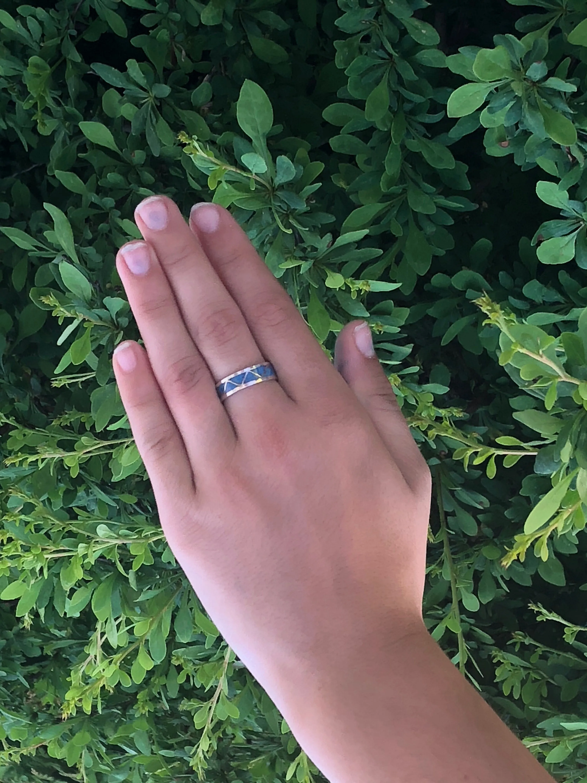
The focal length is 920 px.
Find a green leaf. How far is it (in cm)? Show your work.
Pixel: (547, 505)
Endpoints: (527, 535), (577, 469)
Span in pixels = √((577 - 527)² + (535 - 469)²) = 83 px
True span ≈ 2.7 cm
Distance from the camera = focal length × true span / span in pixels = 920 × 2.7 / 83 = 29.9 cm
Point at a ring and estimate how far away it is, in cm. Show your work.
Pixel: (245, 379)
Endpoints: (216, 391), (273, 367)
Span in pixels = √((273 - 216)² + (391 - 367)²) = 62 px
True span ≈ 2.3 cm
Distance from the camera = focal length × true span / span in pixels = 920 × 2.3 / 62 = 34.1 cm
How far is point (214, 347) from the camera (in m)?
0.334
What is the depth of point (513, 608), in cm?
44.4
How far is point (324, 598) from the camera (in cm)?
31.1
